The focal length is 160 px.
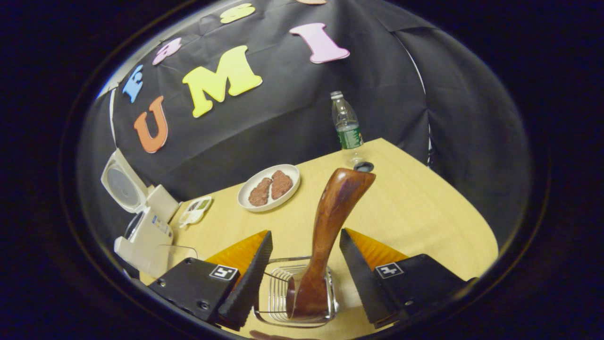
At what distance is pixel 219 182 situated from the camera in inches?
26.24

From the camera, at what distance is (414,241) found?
160 millimetres

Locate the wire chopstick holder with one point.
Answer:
[278, 297]

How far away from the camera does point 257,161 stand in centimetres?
63.7

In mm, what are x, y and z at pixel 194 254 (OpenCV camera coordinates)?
(-293, 253, 272)

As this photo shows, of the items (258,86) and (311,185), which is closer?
(311,185)

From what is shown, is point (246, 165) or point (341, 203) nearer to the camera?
point (341, 203)

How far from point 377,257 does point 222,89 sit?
28.12 inches

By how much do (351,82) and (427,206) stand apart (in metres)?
0.565

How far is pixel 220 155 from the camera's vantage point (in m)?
0.600

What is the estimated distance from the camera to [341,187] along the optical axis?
86mm

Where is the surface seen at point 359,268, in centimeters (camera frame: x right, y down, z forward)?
(4.2, 7.9, 8.3)

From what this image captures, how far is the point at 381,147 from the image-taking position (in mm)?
434

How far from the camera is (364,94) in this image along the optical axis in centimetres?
51.2

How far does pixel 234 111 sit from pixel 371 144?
53.8 centimetres

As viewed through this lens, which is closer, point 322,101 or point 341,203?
point 341,203

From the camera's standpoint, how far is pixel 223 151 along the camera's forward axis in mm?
594

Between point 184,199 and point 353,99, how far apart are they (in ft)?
3.412
